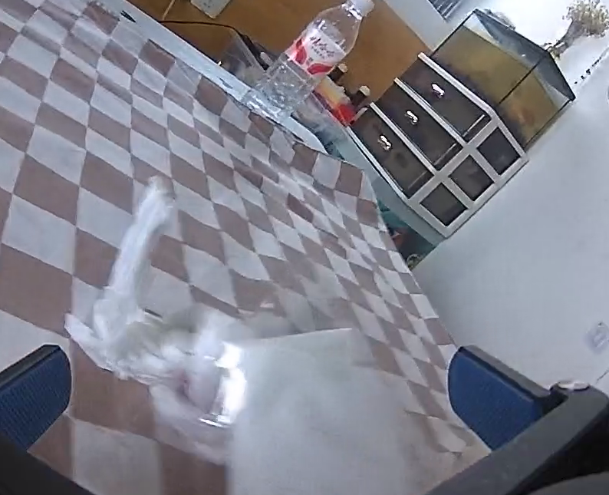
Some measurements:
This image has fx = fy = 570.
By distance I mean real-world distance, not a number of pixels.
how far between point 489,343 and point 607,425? 118.6 cm
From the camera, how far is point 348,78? 162.4 cm
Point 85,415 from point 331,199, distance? 54.1 cm
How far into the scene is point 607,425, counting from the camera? 8.7 cm
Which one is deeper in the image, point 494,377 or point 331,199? point 331,199
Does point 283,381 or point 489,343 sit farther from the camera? point 489,343
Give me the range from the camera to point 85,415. 19.1 cm
